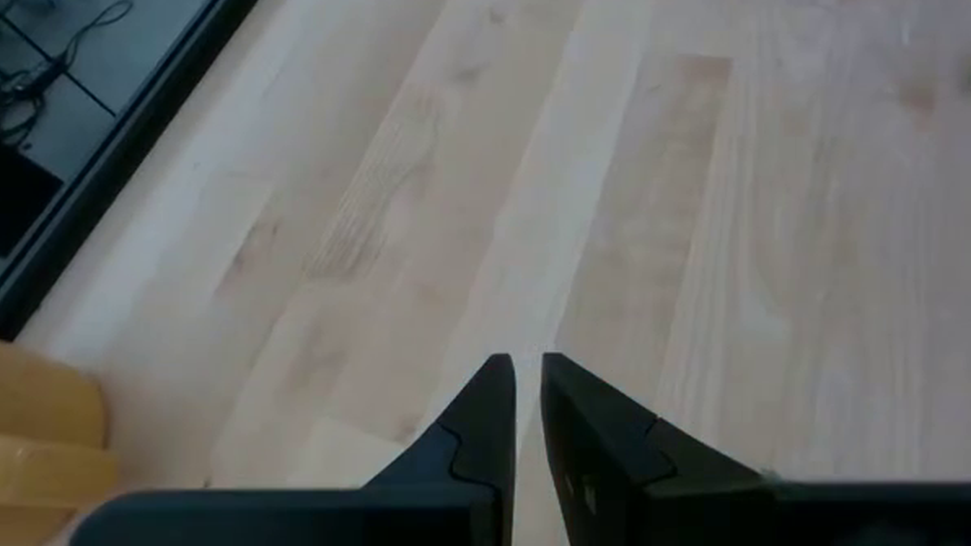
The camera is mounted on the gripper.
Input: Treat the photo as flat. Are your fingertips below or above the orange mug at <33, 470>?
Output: In the photo, the fingertips are above the orange mug at <33, 470>.
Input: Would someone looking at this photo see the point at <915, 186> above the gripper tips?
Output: Yes.
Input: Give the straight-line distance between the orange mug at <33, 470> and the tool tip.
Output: It measures 7.7 in.
